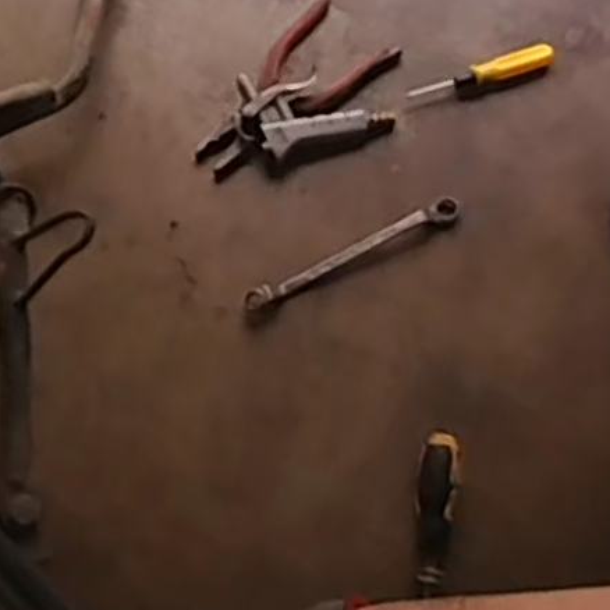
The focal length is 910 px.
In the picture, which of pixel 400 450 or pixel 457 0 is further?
pixel 457 0

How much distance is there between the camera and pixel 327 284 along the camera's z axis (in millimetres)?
751

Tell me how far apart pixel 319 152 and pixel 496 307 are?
0.647 ft

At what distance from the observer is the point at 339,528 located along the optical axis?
2.313 feet

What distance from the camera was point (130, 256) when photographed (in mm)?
758

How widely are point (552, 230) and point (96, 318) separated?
38.5 centimetres

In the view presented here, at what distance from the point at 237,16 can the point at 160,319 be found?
29.1 cm

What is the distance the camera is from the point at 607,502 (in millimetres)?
714

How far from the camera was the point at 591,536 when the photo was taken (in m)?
0.707

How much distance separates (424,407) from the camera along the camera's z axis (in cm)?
72.6

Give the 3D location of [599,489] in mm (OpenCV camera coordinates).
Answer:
(229, 145, 717)

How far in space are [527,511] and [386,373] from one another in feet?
0.499

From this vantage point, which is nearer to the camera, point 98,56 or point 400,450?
point 400,450

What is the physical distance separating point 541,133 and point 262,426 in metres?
0.349

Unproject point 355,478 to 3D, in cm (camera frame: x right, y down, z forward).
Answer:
(4.0, 13.6, 71.0)

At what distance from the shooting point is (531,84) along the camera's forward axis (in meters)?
0.814

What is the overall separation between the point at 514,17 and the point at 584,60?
0.072m

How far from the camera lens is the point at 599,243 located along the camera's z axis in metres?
0.775

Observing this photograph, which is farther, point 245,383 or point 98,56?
point 98,56

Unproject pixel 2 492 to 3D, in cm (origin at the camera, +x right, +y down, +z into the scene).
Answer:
(-17.5, 10.8, 51.1)

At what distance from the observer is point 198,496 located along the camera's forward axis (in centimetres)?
71.1
